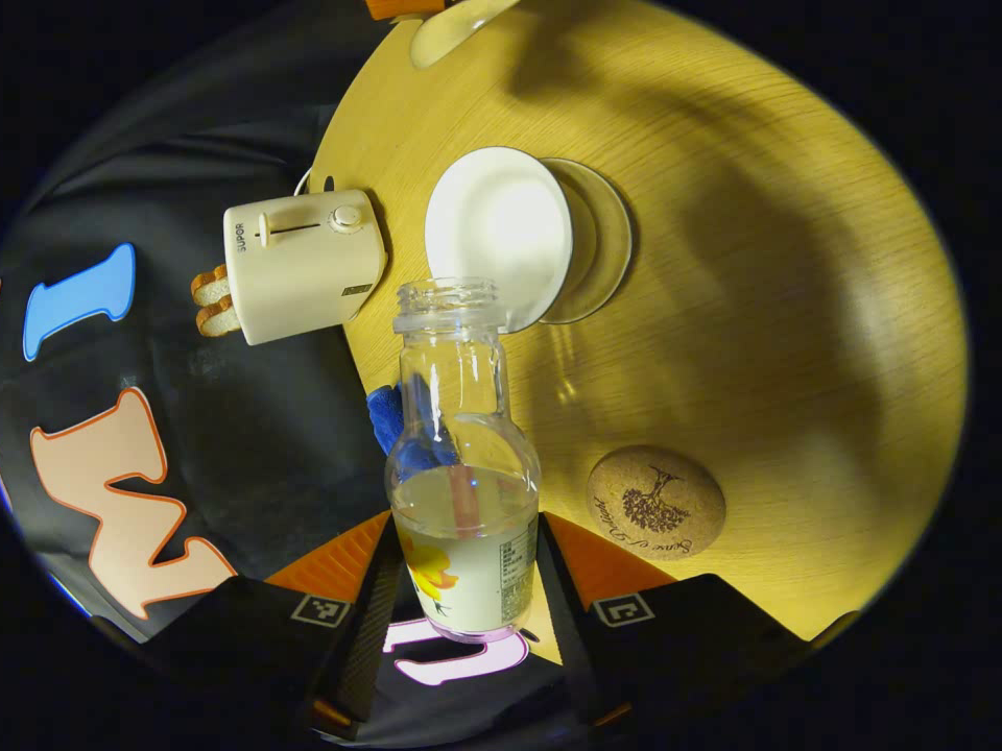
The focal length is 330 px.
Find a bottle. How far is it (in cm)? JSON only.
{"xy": [463, 465], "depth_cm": 9.8}
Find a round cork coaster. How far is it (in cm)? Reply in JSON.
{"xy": [640, 488], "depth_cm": 15.3}
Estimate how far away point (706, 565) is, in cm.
13.2
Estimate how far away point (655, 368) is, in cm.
13.8
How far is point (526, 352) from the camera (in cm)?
20.3
